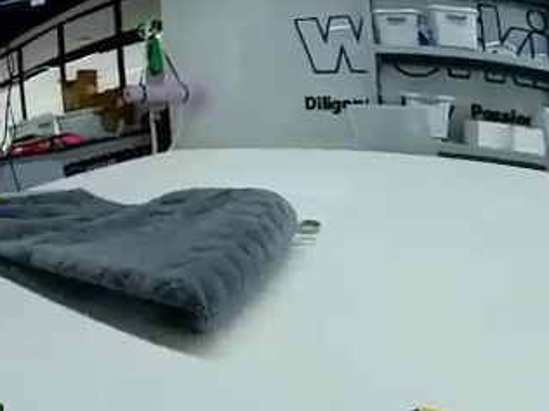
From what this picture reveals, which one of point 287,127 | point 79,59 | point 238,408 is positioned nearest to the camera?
point 238,408

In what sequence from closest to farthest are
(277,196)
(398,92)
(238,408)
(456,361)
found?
(238,408) → (456,361) → (277,196) → (398,92)

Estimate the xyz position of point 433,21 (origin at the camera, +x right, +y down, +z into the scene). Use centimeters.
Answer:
(94.6, -104.9, 177.4)

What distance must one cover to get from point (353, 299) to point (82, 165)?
2.479m

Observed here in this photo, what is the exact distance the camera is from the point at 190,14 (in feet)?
8.745

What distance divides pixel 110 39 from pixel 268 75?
2253 mm

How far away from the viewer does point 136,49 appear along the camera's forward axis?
362.8 cm

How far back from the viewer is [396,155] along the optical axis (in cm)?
104.3

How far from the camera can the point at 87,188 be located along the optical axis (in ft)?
2.364

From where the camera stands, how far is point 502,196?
575 millimetres

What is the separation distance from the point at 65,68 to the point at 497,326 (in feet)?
16.682

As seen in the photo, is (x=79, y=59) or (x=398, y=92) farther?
(x=79, y=59)

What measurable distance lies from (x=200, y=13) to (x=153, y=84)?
0.795 meters

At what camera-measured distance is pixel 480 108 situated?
2.348 metres

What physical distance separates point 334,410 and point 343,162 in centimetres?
78.9

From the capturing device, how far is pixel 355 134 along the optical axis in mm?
1459

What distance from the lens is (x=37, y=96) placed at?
13.921ft

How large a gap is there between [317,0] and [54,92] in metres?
3.637

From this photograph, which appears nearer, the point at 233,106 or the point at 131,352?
the point at 131,352

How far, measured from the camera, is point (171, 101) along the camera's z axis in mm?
2529

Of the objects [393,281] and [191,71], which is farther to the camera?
[191,71]

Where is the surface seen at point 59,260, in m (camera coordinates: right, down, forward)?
(-0.169, 0.043, 0.253)

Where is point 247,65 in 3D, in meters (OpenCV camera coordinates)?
(-0.180, -1.119, 2.766)
